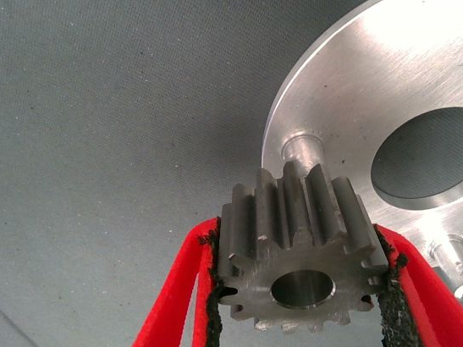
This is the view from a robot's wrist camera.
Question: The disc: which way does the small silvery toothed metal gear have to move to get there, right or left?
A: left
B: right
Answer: B: right

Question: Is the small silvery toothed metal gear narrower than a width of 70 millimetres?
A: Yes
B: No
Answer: A: Yes

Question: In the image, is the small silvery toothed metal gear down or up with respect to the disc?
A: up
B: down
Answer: B: down

